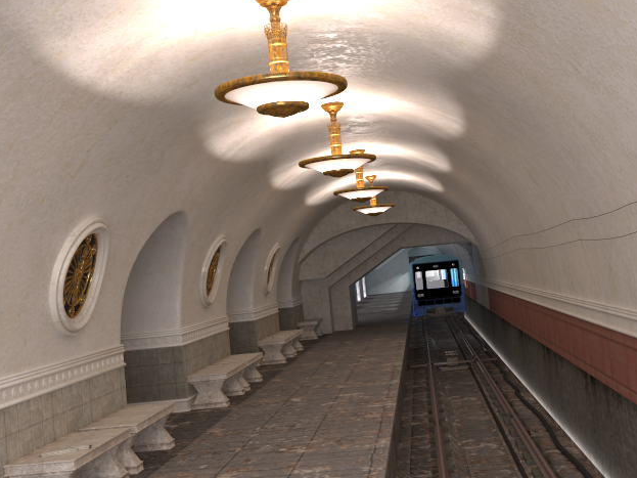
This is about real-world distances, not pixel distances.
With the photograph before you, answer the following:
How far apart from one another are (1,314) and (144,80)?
7.66 feet

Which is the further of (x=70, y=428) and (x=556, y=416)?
(x=556, y=416)

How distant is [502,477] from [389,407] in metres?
1.89

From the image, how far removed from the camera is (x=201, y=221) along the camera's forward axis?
13.6m

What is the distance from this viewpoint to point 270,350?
1973 centimetres

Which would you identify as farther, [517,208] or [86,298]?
[517,208]

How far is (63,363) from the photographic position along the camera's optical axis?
30.3ft

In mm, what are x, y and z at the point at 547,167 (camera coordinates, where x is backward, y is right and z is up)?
(-9673, 2479, 774)

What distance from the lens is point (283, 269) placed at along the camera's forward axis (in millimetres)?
25577

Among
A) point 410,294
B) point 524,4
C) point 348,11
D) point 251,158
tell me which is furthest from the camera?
point 410,294

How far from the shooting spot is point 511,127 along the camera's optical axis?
9.54 m

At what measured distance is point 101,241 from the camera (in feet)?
31.7

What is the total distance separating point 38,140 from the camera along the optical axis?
23.9ft

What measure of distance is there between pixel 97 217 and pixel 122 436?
219cm

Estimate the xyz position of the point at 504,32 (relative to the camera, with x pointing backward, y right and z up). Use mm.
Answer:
(-6568, 1369, 1520)

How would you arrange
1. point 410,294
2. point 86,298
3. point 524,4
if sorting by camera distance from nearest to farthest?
point 524,4, point 86,298, point 410,294

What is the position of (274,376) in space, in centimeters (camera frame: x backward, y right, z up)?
(-1729, -82, -259)

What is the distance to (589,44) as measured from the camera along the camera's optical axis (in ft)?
18.3

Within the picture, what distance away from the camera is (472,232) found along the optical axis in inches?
988

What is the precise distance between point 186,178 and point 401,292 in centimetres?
5170

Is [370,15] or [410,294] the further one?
[410,294]

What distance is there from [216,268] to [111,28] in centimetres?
942

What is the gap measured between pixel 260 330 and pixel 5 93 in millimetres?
14234
